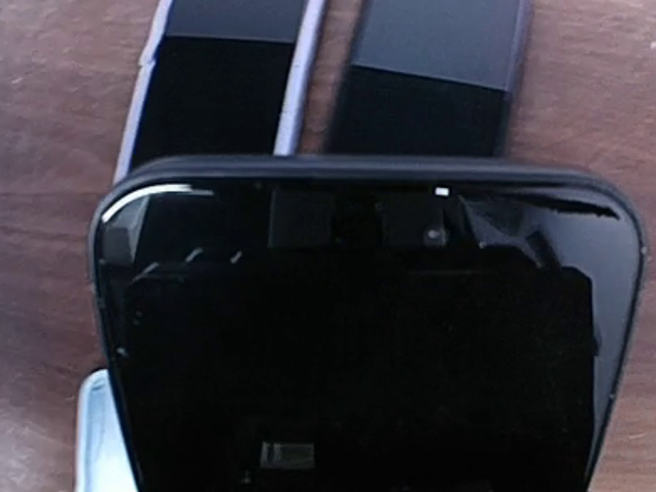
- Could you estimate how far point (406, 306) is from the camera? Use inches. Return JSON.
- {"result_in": 2.9}
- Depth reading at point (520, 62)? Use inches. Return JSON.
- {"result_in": 8.9}
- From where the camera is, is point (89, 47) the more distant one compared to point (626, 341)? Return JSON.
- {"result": true}
